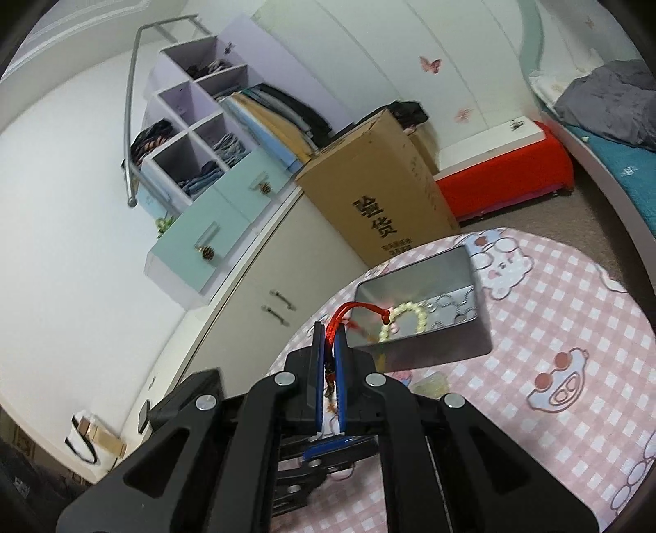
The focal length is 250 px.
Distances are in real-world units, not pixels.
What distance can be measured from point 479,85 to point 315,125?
3.196ft

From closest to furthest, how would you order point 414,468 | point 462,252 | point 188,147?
point 414,468 < point 462,252 < point 188,147

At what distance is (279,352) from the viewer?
2.793 feet

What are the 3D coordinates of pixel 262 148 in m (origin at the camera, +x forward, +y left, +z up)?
(1.097, 0.314, 0.572)

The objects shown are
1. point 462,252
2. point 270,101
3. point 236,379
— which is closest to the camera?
point 462,252

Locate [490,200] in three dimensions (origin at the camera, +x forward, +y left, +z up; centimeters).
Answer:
(108.3, -84.5, 34.4)

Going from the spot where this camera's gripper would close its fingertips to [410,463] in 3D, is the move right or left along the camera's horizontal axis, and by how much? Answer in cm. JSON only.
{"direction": "right", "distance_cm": 1.8}

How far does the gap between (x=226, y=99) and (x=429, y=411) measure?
4.517ft

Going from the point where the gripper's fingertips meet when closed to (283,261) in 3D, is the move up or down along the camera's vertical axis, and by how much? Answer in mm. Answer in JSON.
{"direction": "up", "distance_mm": 58}

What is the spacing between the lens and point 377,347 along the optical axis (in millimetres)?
231

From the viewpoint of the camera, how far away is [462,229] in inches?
51.41

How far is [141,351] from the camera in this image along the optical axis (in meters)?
0.902

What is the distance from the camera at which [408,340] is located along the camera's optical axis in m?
0.209

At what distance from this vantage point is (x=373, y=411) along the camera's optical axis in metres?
0.068

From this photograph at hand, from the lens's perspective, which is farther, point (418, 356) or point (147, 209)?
point (147, 209)

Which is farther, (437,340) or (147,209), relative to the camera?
(147,209)

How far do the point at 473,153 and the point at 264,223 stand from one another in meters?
1.076

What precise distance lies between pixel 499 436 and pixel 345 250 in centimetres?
117.5

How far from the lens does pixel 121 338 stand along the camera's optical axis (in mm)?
848

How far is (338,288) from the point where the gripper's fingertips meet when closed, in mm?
1005

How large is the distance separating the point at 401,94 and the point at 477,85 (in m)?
0.452

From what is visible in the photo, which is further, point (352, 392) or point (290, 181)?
point (290, 181)

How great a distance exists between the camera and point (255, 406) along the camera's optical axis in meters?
0.064

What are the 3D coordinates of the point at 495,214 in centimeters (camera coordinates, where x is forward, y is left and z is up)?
(118.7, -94.8, 29.9)

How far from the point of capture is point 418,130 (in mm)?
1097

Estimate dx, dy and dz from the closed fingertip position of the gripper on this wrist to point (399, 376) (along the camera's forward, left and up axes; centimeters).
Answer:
(12.6, -7.9, -8.6)

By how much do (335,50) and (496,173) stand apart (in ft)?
3.602
